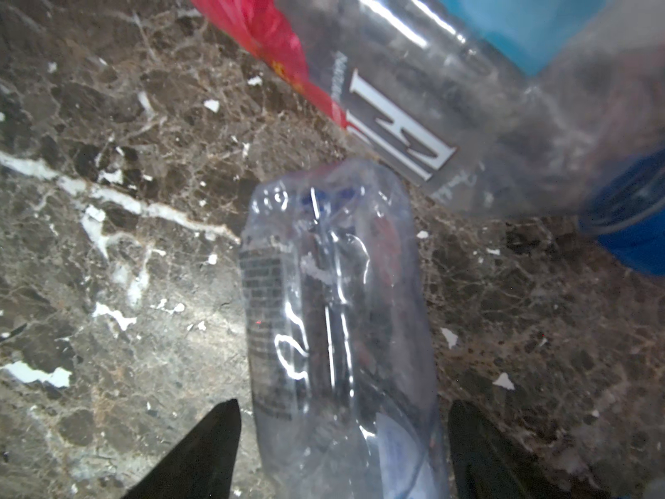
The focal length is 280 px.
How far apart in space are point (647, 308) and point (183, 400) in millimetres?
196

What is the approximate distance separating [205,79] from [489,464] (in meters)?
0.155

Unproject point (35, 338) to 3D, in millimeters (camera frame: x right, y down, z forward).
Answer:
(-132, 37, 128)

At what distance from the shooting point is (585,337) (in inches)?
4.28

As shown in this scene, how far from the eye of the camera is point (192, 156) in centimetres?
12.1

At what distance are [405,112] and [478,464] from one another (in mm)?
83

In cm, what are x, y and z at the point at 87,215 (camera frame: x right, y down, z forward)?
(-10.5, -1.4, 12.5)

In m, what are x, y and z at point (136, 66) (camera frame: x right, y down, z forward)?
(-0.081, -0.072, 0.122)

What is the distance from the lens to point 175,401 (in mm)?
123

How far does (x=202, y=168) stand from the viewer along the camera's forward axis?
0.121 metres

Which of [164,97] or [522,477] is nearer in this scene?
[522,477]

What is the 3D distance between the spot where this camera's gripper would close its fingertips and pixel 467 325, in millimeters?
62

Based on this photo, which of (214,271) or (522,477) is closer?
(522,477)

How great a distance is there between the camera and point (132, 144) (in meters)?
0.123

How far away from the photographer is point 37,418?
12.9 cm

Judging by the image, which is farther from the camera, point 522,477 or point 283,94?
point 283,94

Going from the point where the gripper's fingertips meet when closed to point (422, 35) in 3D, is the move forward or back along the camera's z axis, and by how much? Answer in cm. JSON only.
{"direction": "back", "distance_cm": 3.6}

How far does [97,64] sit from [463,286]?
0.176 meters

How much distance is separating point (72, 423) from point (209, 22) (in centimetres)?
17.3

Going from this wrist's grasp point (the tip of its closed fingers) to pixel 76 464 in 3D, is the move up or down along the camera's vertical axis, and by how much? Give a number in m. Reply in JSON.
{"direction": "down", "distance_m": 0.038}

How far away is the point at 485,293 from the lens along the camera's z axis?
0.367ft

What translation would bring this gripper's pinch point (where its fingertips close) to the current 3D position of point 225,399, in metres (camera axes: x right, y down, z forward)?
(-0.049, 0.008, 0.029)

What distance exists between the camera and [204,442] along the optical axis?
0.073 metres

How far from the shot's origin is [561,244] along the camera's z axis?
0.109 meters

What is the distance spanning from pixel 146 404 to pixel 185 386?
20 mm
